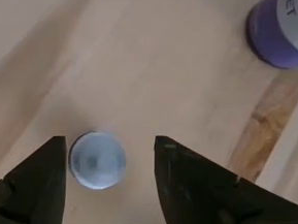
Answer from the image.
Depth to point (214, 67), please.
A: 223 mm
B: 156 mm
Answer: B
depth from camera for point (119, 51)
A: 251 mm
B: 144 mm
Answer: B
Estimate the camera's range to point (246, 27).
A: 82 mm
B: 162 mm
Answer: B
